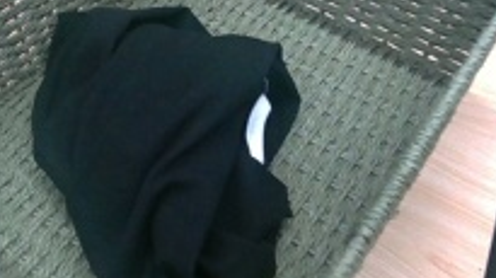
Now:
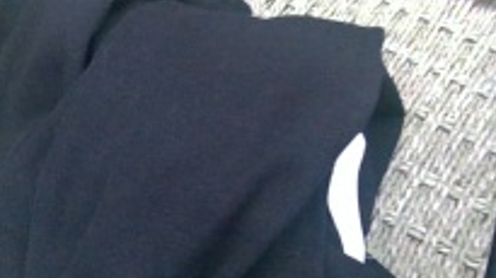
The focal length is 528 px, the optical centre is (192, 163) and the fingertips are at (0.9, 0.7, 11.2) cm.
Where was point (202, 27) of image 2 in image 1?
[178, 37]
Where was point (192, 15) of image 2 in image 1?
[174, 31]
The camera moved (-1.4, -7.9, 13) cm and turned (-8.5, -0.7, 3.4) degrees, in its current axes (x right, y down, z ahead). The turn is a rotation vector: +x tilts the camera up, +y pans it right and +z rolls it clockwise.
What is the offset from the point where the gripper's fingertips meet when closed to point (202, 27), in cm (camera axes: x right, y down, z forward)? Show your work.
Same point in image 1: (178, 37)
Lens distortion: small
Corrected for the turn = (178, 37) rotated by (8.5, 0.7, -3.4) degrees = (174, -48)
Disparity in y = -48 − 27 = -75 px
Pixels from centre = -48 − 163 = -211 px
Depth = (focal length × move down − pixels from centre × move ahead) / disparity = (528 × (-7.9) − (-211) × 13) / (-75) = (-4171.2 − (-2743)) / (-75) = -1428.2 / (-75) = 19.0 cm
Right of the camera = (x − centre x) × depth / focal length = (202 − 192) × 19.0 / 528 = 0.4 cm
Down from the camera = (y − centre y) × depth / focal length = (27 − 163) × 19.0 / 528 = -4.9 cm
From the fingertips = (right, down, depth) − fingertips = (0.4, -4.9, 19.0) − (0.9, 0.7, 11.2) = (-0.5, -5.6, 7.8) cm
Would closing now pinch that exact spot? no
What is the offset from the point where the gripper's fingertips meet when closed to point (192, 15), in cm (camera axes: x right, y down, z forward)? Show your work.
Same point in image 1: (174, 31)
Lens distortion: small
Corrected for the turn = (174, 31) rotated by (8.5, 0.7, -3.4) degrees = (169, -55)
Disparity in y = -55 − 15 = -70 px
Pixels from centre = -55 − 163 = -218 px
Depth = (focal length × move down − pixels from centre × move ahead) / disparity = (528 × (-7.9) − (-218) × 13) / (-70) = (-4171.2 − (-2834)) / (-70) = -1337.2 / (-70) = 19.1 cm
Right of the camera = (x − centre x) × depth / focal length = (192 − 192) × 19.1 / 528 = 0.0 cm
Down from the camera = (y − centre y) × depth / focal length = (15 − 163) × 19.1 / 528 = -5.4 cm
From the fingertips = (right, down, depth) − fingertips = (0.0, -5.4, 19.1) − (0.9, 0.7, 11.2) = (-0.9, -6.1, 7.9) cm
Would closing now pinch that exact spot? no
